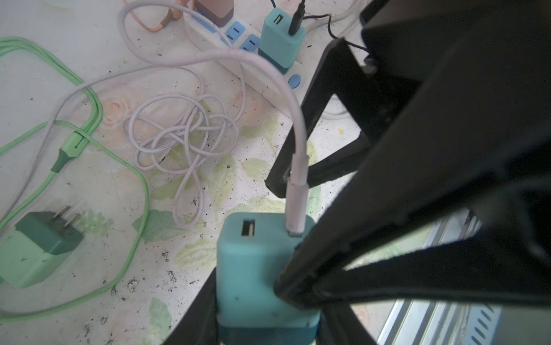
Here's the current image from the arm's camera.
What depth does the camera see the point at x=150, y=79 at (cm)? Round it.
Looks like 23 centimetres.

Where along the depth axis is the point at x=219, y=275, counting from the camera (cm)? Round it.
7 centimetres.

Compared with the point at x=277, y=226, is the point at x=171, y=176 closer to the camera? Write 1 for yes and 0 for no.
0

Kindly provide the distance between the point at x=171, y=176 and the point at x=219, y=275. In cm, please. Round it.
Looks like 17 centimetres.

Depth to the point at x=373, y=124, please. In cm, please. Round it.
Close to 10 centimetres.

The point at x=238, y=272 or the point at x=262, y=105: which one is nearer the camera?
I'd say the point at x=238, y=272.

